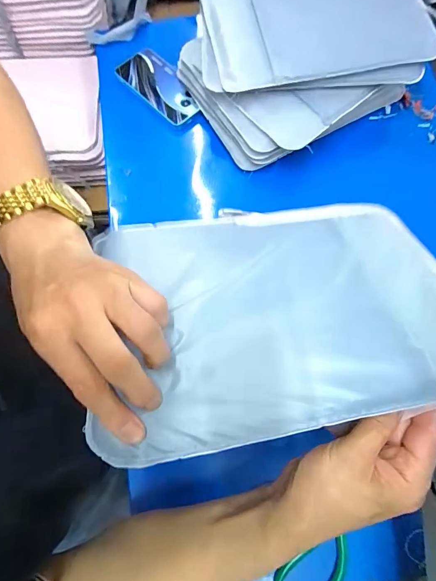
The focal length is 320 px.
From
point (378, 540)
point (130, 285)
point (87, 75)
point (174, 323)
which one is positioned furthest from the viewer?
point (87, 75)

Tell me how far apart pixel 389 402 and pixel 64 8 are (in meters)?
0.81

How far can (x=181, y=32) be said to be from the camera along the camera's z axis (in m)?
0.63

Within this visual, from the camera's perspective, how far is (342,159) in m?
0.54

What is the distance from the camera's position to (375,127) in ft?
1.82

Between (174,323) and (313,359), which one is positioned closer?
(313,359)

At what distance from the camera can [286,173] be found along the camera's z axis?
52.7 centimetres

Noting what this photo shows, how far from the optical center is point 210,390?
221 millimetres

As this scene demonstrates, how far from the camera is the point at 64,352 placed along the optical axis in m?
0.19

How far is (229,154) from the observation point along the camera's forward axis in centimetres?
53.6

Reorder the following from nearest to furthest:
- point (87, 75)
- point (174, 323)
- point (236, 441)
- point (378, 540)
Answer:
point (236, 441) → point (174, 323) → point (378, 540) → point (87, 75)

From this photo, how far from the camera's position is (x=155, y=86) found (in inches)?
23.16

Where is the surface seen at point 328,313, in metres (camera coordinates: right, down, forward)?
(0.086, 0.020, 0.244)

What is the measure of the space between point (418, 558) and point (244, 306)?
12.48 inches

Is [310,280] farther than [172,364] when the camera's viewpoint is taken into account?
Yes

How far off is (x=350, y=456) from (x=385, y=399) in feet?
0.14

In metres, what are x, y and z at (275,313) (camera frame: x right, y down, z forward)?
(0.046, 0.021, 0.255)

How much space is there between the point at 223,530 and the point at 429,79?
69.3 cm

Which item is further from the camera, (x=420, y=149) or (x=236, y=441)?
(x=420, y=149)

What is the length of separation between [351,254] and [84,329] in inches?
9.08

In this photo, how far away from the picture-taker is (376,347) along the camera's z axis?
21.8 cm

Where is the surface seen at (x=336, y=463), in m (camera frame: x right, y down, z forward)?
(0.079, 0.115, 0.194)

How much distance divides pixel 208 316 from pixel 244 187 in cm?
33.4
